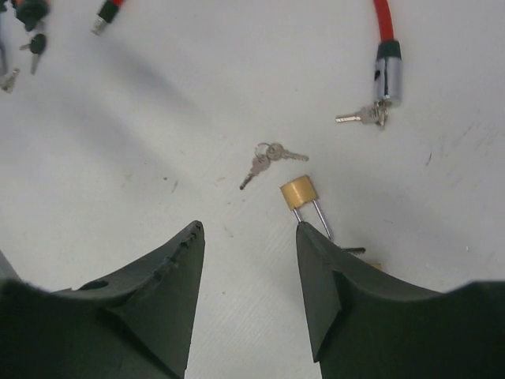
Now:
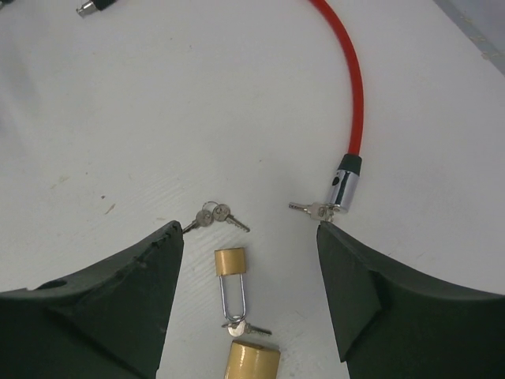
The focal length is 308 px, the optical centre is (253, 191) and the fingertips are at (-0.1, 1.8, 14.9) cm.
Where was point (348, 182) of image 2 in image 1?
[390, 68]
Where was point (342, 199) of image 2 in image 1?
[389, 89]
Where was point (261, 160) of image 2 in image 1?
[297, 89]
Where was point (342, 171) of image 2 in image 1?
[381, 62]
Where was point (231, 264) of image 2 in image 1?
[301, 193]
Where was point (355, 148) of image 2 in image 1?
[387, 32]
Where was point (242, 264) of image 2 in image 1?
[312, 190]
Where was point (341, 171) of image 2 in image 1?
[380, 62]
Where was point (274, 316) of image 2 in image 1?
[360, 232]
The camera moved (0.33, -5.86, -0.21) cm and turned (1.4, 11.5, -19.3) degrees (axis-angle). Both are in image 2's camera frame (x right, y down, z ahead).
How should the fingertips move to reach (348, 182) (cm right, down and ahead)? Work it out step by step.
In image 1: (390, 68)
Lens distortion: small
Corrected for the turn = (390, 68) rotated by (-1.4, -11.5, 19.3) degrees = (350, 123)
Shift in y = 123 − 182 = -59 px
Pixels from centre = 123 − 191 = -68 px
Depth = (focal length × move down − pixels from centre × move ahead) / shift = (308 × (-5.86) − (-68) × (-0.21)) / (-59) = (-1804.88 − 14.28) / (-59) = -1819.16 / (-59) = 30.8 cm
Right of the camera = (x − centre x) × depth / focal length = (348 − 253) × 30.8 / 308 = 9.5 cm
Down from the camera = (y − centre y) × depth / focal length = (182 − 191) × 30.8 / 308 = -0.9 cm
Offset = (right, down, depth) − fingertips = (9.5, -0.9, 30.8) − (-0.1, 1.8, 14.9) = (9.6, -2.7, 15.9) cm
Between the fingers? no
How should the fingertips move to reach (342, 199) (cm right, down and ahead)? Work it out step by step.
In image 1: (389, 89)
Lens distortion: small
Corrected for the turn = (389, 89) rotated by (-1.4, -11.5, 19.3) degrees = (343, 141)
Shift in y = 141 − 199 = -58 px
Pixels from centre = 141 − 191 = -50 px
Depth = (focal length × move down − pixels from centre × move ahead) / shift = (308 × (-5.86) − (-50) × (-0.21)) / (-58) = (-1804.88 − 10.5) / (-58) = -1815.38 / (-58) = 31.3 cm
Right of the camera = (x − centre x) × depth / focal length = (342 − 253) × 31.3 / 308 = 9.0 cm
Down from the camera = (y − centre y) × depth / focal length = (199 − 191) × 31.3 / 308 = 0.8 cm
Offset = (right, down, depth) − fingertips = (9.0, 0.8, 31.3) − (-0.1, 1.8, 14.9) = (9.1, -1.0, 16.4) cm
Between the fingers? no
